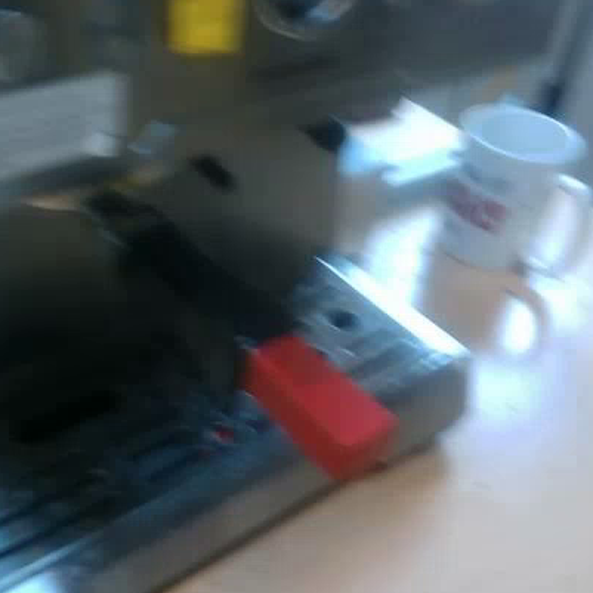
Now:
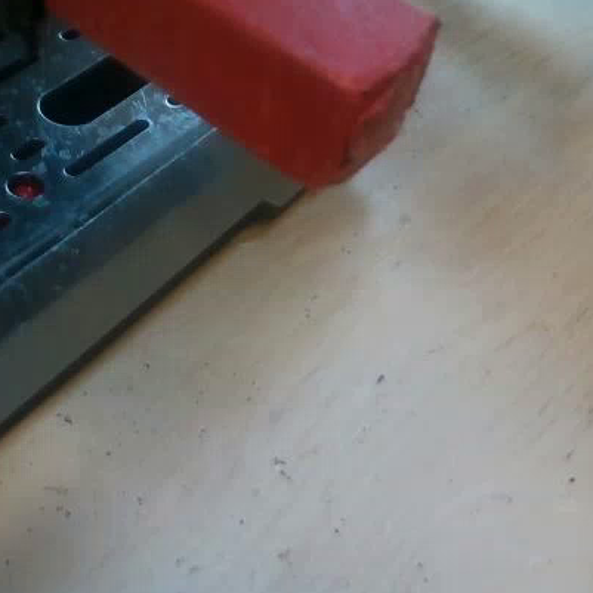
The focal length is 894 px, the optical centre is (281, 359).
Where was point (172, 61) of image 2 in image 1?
[282, 419]
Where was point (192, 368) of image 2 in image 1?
[306, 564]
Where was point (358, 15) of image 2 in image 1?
[354, 414]
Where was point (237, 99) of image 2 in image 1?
[303, 439]
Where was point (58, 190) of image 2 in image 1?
[242, 437]
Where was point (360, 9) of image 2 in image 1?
[356, 412]
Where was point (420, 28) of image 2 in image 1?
[378, 423]
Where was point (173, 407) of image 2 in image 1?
[288, 588]
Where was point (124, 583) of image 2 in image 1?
out of view
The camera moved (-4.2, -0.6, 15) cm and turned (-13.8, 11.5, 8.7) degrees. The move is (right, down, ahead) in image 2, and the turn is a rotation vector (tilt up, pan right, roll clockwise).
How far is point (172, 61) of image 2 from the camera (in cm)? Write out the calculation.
Match in image 1: (282, 419)
Lens distortion: small
Without the rotation = (282, 419) rotated by (13.8, -11.5, -8.7) degrees = (91, 214)
Disparity in y = 214 - 61 = 153 px
Pixels from centre = 214 - 359 = -145 px
Depth = (focal length * move down - pixels from centre * move ahead) / disparity = (894 * (-0.6) - (-145) * 15) / 153 = (-536.4 - (-2175)) / 153 = 1638.6 / 153 = 10.7 cm
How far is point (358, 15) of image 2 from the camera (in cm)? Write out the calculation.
Match in image 1: (354, 414)
Lens distortion: small
Without the rotation = (354, 414) rotated by (13.8, -11.5, -8.7) degrees = (164, 199)
Disparity in x = 164 - 358 = -194 px
Pixels from centre = 164 - 281 = -117 px
Depth = (focal length * move right - pixels from centre * move ahead) / disparity = (894 * (-4.2) - (-117) * 15) / (-194) = (-3754.8 - (-1755)) / (-194) = -1999.8 / (-194) = 10.3 cm
